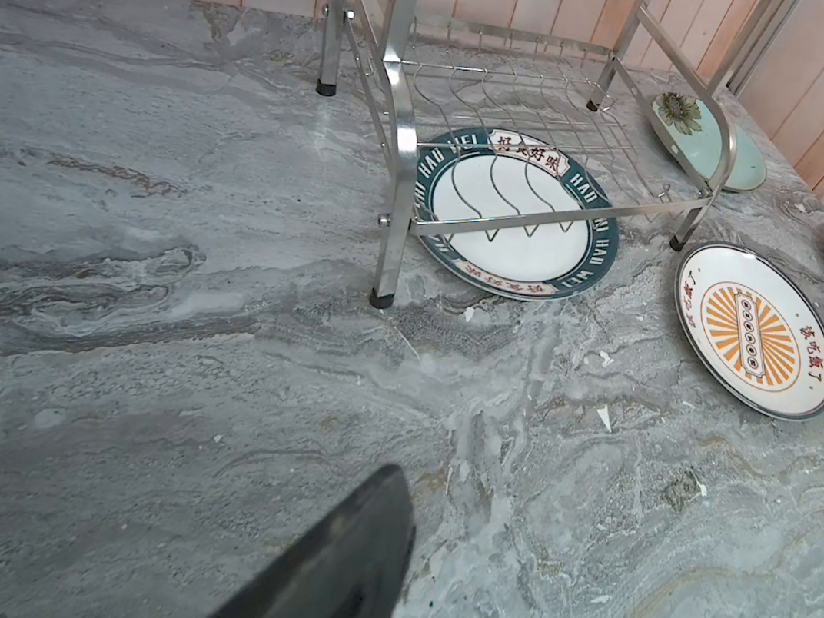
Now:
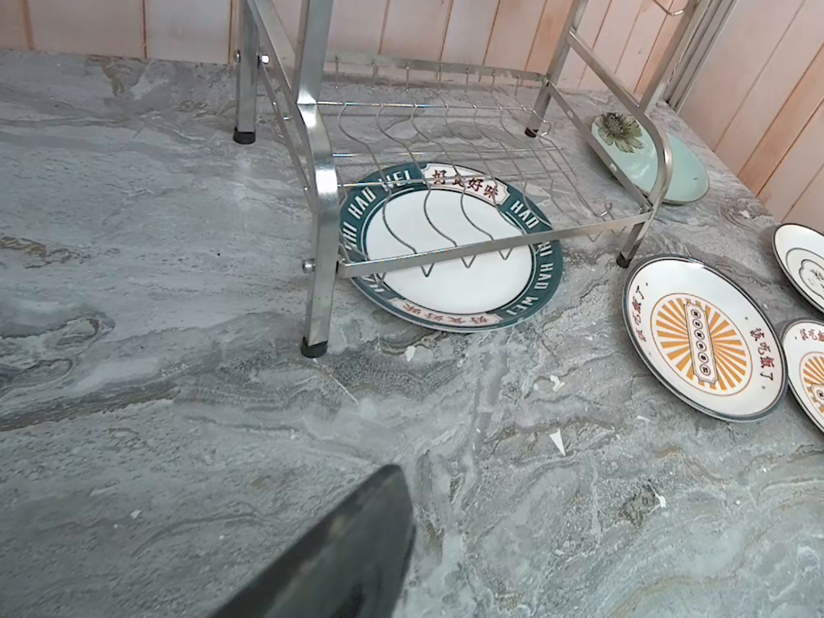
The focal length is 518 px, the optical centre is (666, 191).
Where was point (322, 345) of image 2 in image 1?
[389, 297]
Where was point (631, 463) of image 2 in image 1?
[674, 447]
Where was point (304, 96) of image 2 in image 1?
[389, 54]
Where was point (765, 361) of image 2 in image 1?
[813, 361]
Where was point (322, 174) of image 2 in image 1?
[403, 132]
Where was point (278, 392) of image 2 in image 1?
[347, 338]
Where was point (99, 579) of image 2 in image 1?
[184, 495]
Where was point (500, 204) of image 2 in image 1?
[560, 176]
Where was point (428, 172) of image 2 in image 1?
[494, 138]
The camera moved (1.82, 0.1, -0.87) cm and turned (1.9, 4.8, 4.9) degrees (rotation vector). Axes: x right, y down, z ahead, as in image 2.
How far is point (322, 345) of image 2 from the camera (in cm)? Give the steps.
Match in image 1: (389, 297)
Lens distortion: small, but non-square pixels can throw off triangulation
Depth ≈ 36.6 cm
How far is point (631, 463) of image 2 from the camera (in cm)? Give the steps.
Match in image 1: (674, 447)
Lens distortion: small, but non-square pixels can throw off triangulation
Depth ≈ 42.3 cm
